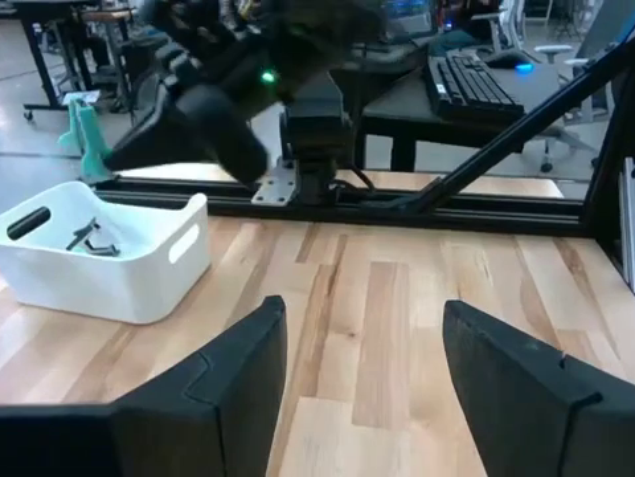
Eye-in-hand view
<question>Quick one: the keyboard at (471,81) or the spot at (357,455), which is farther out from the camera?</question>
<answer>I think the keyboard at (471,81).</answer>
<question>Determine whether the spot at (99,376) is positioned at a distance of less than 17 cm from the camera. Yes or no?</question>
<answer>No</answer>
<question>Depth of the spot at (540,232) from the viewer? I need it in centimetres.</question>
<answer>Depth: 54.2 cm.</answer>
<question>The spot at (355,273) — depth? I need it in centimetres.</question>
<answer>Looks like 48.4 cm.</answer>
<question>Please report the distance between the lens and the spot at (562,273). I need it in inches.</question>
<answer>18.6 in.</answer>
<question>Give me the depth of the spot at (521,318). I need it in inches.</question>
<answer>16.2 in, roughly.</answer>
